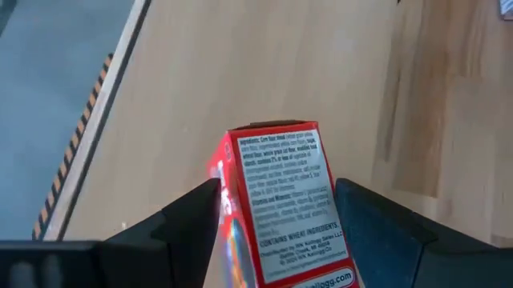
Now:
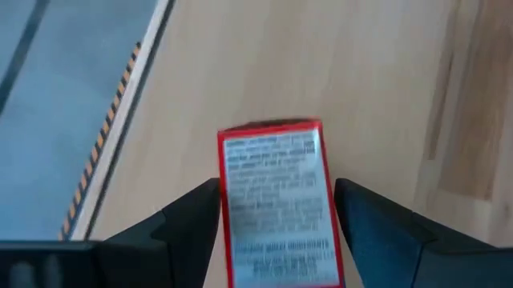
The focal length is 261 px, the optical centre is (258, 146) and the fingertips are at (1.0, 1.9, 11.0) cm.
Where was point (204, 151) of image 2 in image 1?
[179, 159]
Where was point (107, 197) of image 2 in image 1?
[79, 200]
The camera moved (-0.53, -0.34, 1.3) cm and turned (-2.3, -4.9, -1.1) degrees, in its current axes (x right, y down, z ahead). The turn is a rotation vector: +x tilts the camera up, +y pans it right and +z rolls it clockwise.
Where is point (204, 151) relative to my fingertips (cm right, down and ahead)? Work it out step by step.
Match in image 1: (179, 159)
Lens distortion: small
With the camera's turn undone = (179, 159) rotated by (2.3, 4.9, 1.1) degrees = (203, 147)
Shift in y = 147 - 151 = -4 px, too small to triangulate
Depth ≈ 17.5 cm
Right of the camera = (x - centre x) × depth / focal length = (204 - 258) × 17.5 / 261 = -3.6 cm
Down from the camera = (y - centre y) × depth / focal length = (151 - 146) × 17.5 / 261 = 0.3 cm
Offset = (right, down, depth) - fingertips = (-3.6, 0.3, 17.5) - (1.0, 1.9, 11.0) = (-4.6, -1.6, 6.5) cm
Would closing now pinch that exact spot? no
